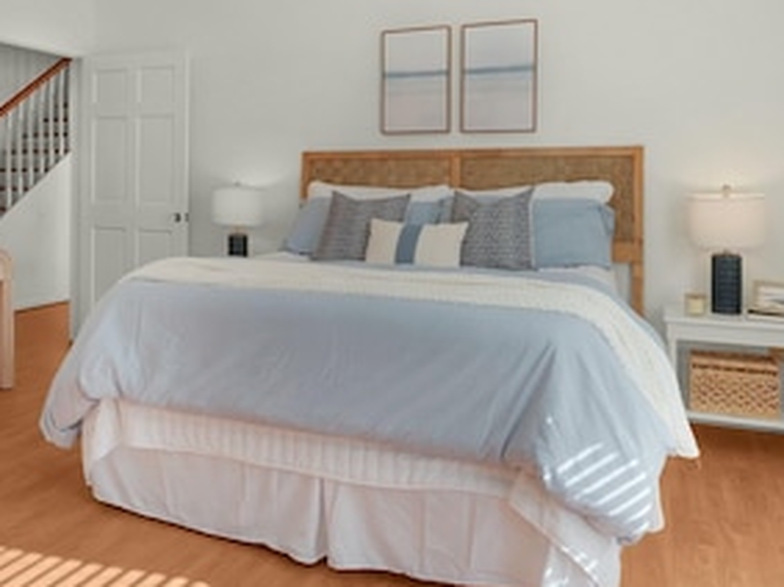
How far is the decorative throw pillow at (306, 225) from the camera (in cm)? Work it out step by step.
Edge pixels: (316, 196), (296, 255)
True size: about 33.0 cm
Size in the image = sqrt((316 - 296)^2 + (255 - 196)^2) = 62 px
Focal length: about 790 px
Depth = focal length * true size / size in the image = 790 * 33.0 / 62 = 420.5 cm
